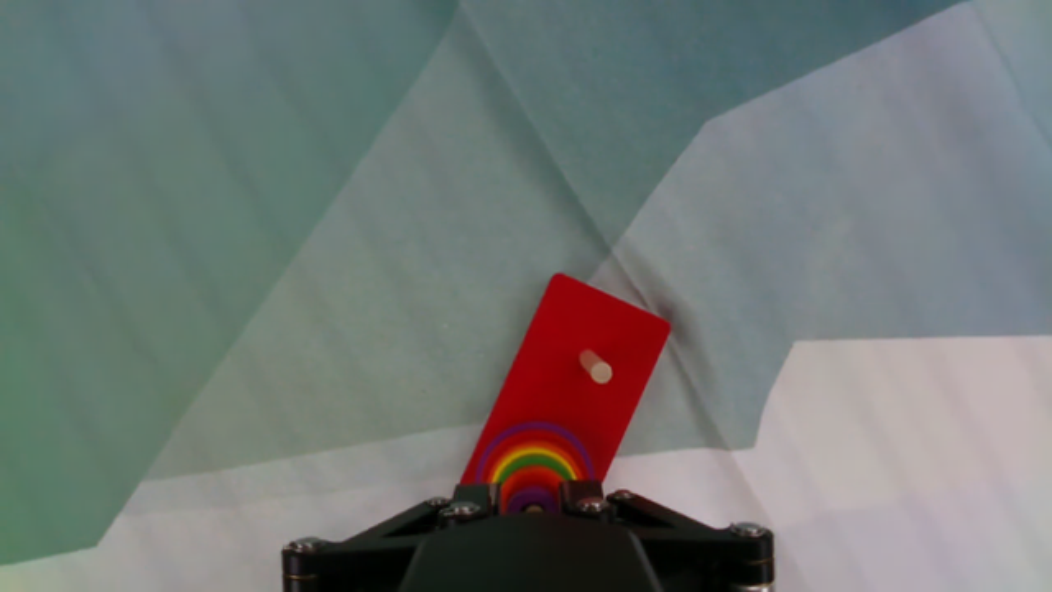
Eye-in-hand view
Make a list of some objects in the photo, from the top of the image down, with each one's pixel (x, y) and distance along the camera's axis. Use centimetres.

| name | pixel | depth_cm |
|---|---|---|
| white cylindrical peg | [600, 370] | 27.5 |
| red rectangular board | [546, 382] | 33.4 |

